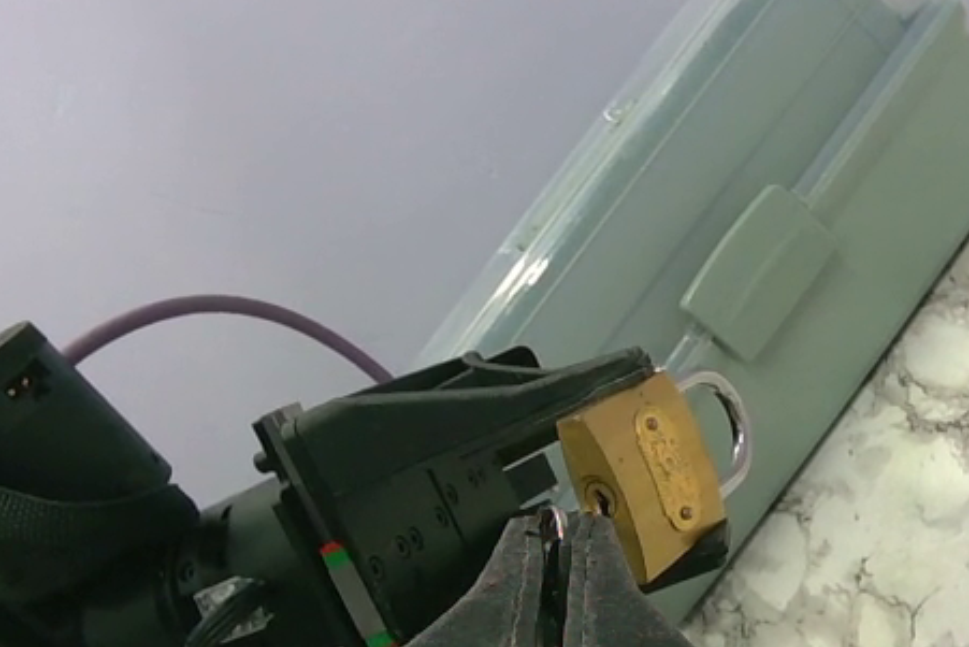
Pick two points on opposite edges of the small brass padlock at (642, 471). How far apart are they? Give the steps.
Physical span ≈ 3.5 cm
Opposite edges: (607, 400), (683, 552)
Span in the image = √((683 - 607)² + (552 - 400)²) = 170 px
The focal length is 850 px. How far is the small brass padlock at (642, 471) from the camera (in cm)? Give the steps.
Depth = focal length · physical span / span in the image = 850 · 3.5 / 170 = 17.5 cm
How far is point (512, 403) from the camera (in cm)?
18.4
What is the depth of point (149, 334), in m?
0.605
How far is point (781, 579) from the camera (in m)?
0.479
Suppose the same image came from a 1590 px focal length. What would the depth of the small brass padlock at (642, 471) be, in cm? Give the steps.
Depth = focal length · physical span / span in the image = 1590 · 3.5 / 170 = 32.7 cm
